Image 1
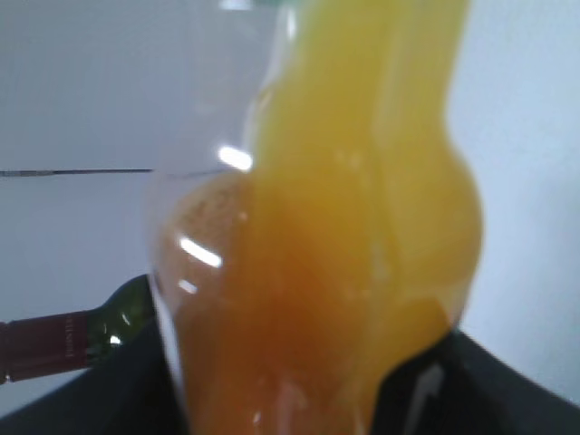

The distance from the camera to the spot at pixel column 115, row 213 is 36.4 centimeters.
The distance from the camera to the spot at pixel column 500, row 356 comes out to 19.6 centimeters.
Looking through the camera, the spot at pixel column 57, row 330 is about 21.7 centimeters away.
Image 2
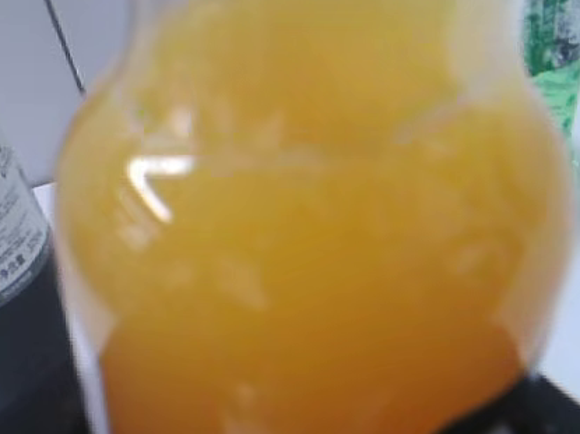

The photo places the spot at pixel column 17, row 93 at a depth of 38.0 centimeters.
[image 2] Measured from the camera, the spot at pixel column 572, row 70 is 25.6 centimeters away.
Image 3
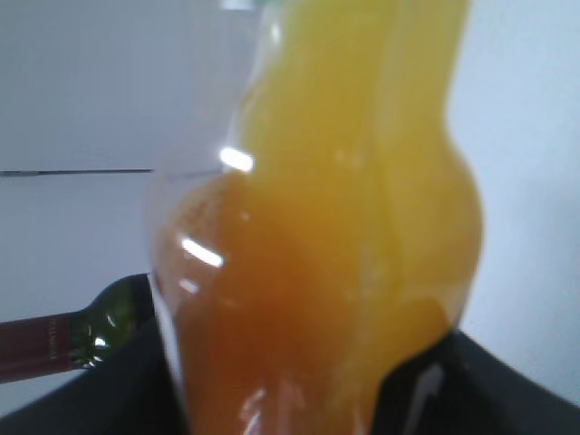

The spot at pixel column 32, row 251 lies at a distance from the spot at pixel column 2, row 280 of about 3.0 centimeters.
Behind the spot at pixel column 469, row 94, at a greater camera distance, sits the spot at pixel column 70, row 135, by 13.3 centimeters.
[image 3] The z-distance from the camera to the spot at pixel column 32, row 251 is 34.3 centimeters.
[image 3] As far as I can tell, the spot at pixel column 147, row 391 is 7.7 centimeters from the camera.
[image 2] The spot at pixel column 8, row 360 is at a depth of 25.0 centimeters.
